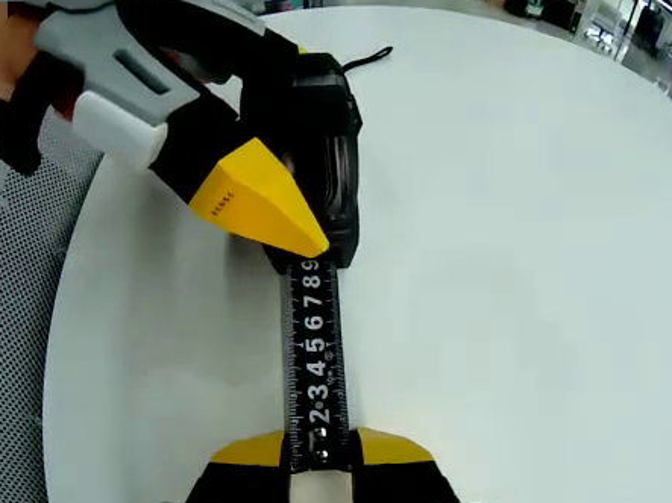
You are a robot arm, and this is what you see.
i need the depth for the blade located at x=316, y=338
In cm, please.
12.5 centimeters or so.

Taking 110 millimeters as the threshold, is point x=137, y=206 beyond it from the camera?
yes

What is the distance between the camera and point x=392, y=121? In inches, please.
Roughly 8.6 inches from the viewpoint.

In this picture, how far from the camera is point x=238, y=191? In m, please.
Somewhere near 0.093 meters.

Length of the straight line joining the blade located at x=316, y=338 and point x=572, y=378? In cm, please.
Estimated: 13.5 centimeters.

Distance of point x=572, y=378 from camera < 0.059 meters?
no

